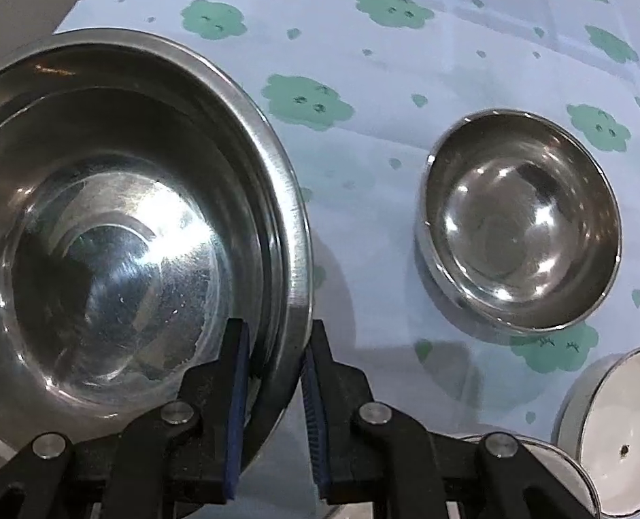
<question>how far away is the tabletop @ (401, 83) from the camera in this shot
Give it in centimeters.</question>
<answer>29 cm</answer>
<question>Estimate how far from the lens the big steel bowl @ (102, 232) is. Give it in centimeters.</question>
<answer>16 cm</answer>
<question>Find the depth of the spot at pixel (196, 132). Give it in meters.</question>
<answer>0.14 m</answer>
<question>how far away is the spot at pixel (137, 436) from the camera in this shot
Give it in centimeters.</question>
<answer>7 cm</answer>
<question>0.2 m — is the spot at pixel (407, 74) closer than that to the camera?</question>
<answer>No</answer>
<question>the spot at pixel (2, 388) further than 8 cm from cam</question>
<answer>Yes</answer>
